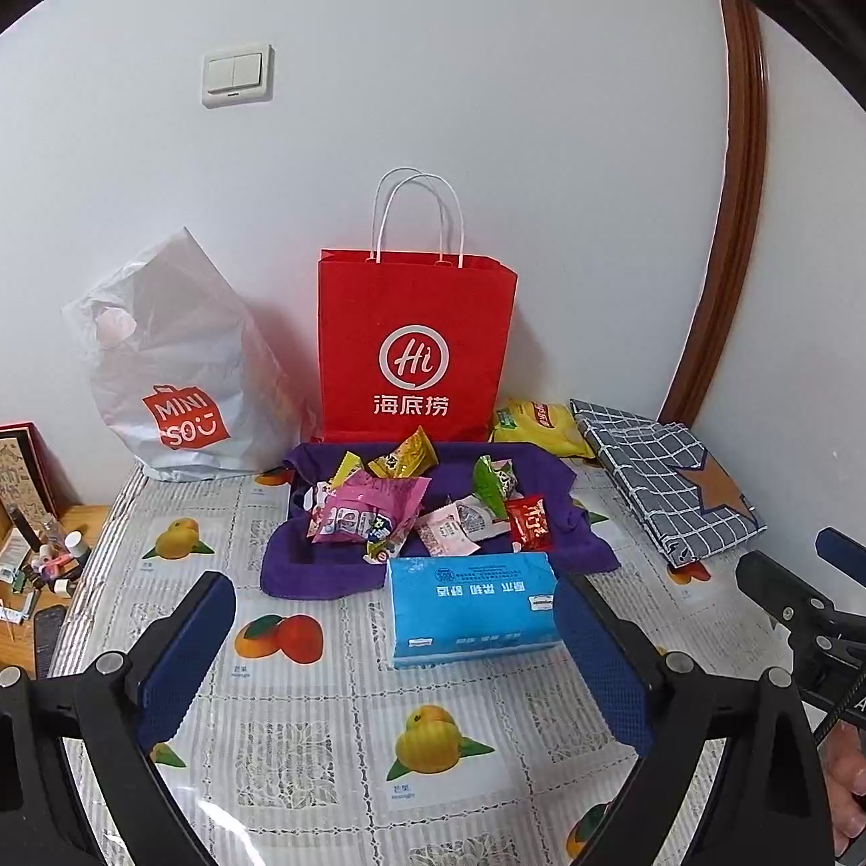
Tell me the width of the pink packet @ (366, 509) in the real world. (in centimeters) 6.6 centimeters
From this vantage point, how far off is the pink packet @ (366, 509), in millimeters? 396 millimeters
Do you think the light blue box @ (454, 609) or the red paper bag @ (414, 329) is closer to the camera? The light blue box
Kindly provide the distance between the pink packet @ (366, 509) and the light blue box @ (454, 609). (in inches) 5.2 inches
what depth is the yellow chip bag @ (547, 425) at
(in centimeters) 60.0 centimeters
